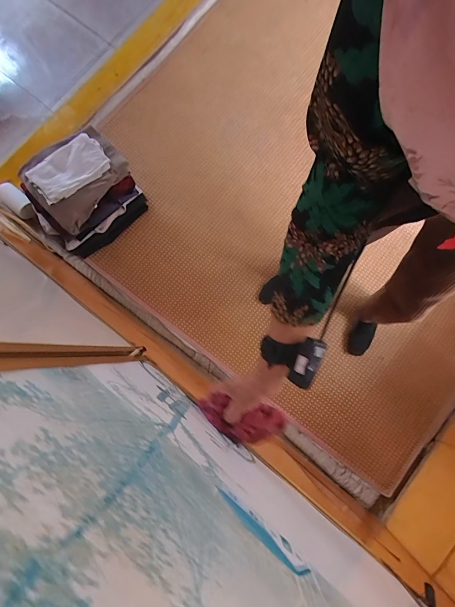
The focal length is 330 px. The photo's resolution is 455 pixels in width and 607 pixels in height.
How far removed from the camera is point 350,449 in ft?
3.928

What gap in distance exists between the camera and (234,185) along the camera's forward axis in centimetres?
136.5

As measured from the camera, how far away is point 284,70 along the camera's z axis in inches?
55.95

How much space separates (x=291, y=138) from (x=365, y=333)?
33.20 inches

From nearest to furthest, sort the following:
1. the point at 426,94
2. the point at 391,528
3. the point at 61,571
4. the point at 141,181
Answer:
the point at 61,571 < the point at 426,94 < the point at 391,528 < the point at 141,181

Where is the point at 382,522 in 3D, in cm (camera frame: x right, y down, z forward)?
(52.9, 75.0, 113.0)

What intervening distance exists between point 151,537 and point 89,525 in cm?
4.4

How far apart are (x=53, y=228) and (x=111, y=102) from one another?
63.0 centimetres

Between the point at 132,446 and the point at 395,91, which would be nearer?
the point at 395,91

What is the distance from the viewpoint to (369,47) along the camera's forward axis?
0.200 meters

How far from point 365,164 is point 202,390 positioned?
1.017m

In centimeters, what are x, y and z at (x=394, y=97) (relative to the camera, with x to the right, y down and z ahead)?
(10.2, -12.6, 20.2)

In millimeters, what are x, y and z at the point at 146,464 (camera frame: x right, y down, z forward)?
(-65, 129, 264)

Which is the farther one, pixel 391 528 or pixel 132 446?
pixel 391 528

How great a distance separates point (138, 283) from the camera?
4.252 feet

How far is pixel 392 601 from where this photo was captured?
2.761 ft

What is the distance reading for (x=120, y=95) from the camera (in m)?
1.391

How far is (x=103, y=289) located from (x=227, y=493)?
1.064 metres

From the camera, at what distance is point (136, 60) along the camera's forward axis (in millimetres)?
1403

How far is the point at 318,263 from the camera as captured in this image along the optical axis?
41.4cm

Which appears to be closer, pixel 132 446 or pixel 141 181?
pixel 132 446

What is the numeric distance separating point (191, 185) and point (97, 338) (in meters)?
0.723

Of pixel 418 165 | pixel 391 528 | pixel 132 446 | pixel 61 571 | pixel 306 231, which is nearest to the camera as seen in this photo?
pixel 61 571
